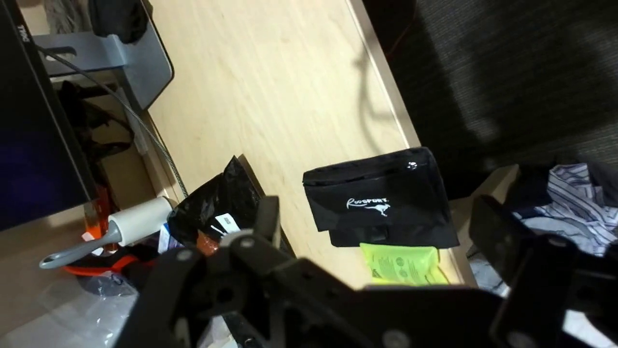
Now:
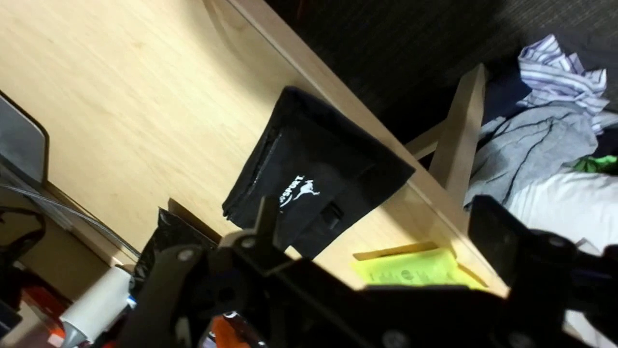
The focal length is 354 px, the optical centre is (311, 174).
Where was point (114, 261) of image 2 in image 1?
[163, 192]
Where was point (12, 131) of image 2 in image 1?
[148, 64]
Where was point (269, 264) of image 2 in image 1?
on the gripper
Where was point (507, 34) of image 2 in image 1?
[548, 148]
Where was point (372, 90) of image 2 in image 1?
hidden
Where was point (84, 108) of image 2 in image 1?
[216, 67]
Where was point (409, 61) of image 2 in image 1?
[456, 139]
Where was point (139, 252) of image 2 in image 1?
[187, 193]
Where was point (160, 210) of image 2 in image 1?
[233, 159]
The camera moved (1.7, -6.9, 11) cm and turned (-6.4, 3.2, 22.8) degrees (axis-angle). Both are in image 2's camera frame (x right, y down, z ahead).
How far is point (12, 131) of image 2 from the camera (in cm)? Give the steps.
In image 1: (148, 64)
Lens distortion: small
Corrected for the turn = (148, 64) rotated by (6.4, -3.2, -22.8) degrees = (78, 98)
Shift in x = 78 − 12 = 66 px
Pixels from centre = 78 − 311 = -233 px
Depth = (focal length × move right − pixels from centre × move ahead) / shift = (354 × 1.7 − (-233) × 11) / 66 = (601.8 − (-2563)) / 66 = 3164.8 / 66 = 48.0 cm
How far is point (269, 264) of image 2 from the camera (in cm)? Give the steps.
In image 1: it moves with the camera, so can't triangulate
Depth by eye ≈ 10.5 cm
